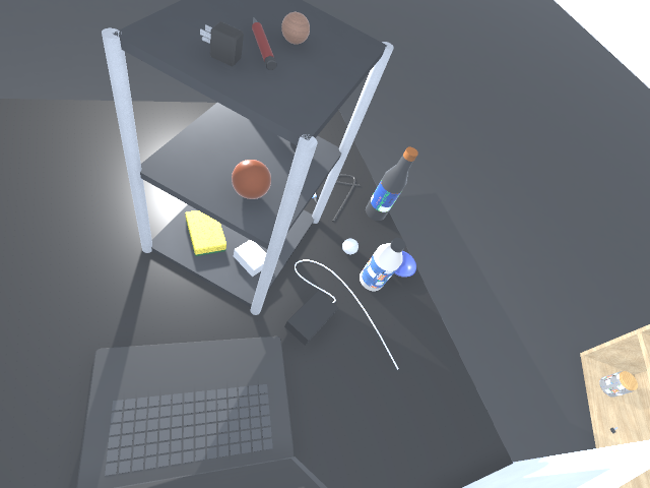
Input: If you measured from the camera, would the ball at (251, 179) or the bottle at (390, 186) be closer?
Output: The ball.
Input: Looking at this photo, what's the depth of the point at (312, 208) (m)?
Output: 1.039 metres.
Input: Calculate the distance from the ball at (251, 179) to the box at (250, 256). Use m.
Output: 0.262 metres.
Input: Distance of the point at (569, 276) from the lens (m)?
Output: 2.133 metres.
